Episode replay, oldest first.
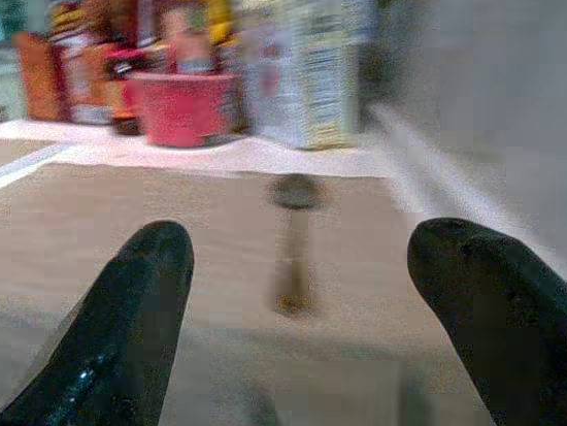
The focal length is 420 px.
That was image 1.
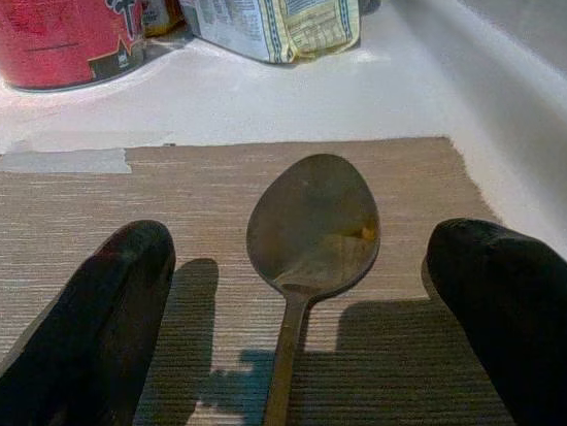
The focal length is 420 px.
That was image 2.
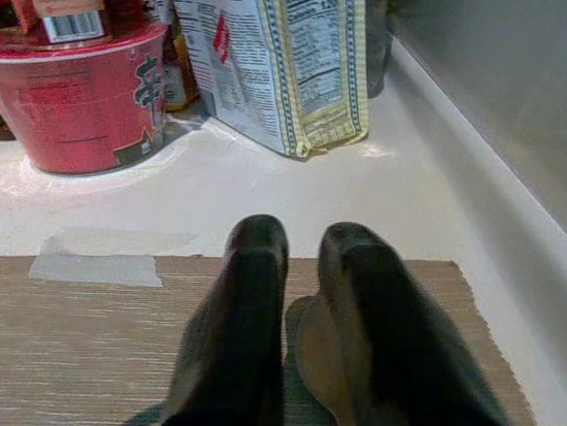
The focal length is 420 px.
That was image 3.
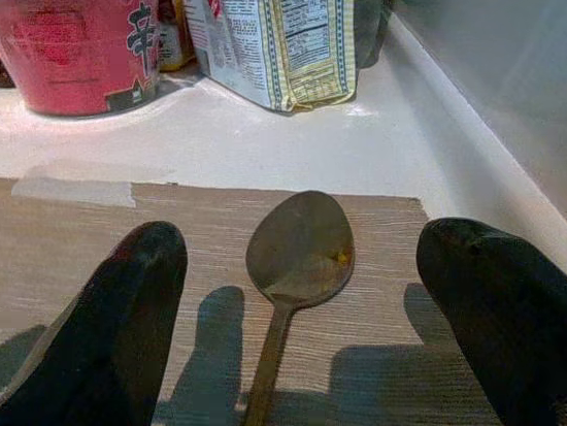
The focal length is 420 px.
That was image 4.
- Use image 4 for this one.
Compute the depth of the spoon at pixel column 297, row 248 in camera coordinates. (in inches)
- approximately 6.6 inches
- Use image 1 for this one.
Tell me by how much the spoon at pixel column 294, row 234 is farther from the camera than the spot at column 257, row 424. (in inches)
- approximately 2.2 inches
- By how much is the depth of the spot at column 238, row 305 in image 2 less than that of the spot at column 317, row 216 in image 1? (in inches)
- 7.0 inches
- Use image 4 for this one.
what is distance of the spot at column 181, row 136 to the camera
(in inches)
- approximately 10.7 inches
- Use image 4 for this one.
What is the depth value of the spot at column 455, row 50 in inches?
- approximately 9.7 inches
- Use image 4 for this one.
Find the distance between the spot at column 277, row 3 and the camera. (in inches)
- approximately 10.3 inches
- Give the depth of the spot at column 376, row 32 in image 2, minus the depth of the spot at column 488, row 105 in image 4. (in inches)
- 4.4 inches
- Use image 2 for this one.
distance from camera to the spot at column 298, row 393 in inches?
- approximately 3.9 inches
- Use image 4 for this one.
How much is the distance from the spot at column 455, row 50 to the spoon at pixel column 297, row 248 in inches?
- approximately 6.6 inches
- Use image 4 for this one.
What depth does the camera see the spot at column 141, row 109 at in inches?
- approximately 12.3 inches
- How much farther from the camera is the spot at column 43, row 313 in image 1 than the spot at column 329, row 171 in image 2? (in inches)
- 1.9 inches
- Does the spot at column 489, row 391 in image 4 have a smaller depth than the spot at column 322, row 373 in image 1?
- yes
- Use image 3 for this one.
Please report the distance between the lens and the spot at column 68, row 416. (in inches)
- approximately 5.6 inches
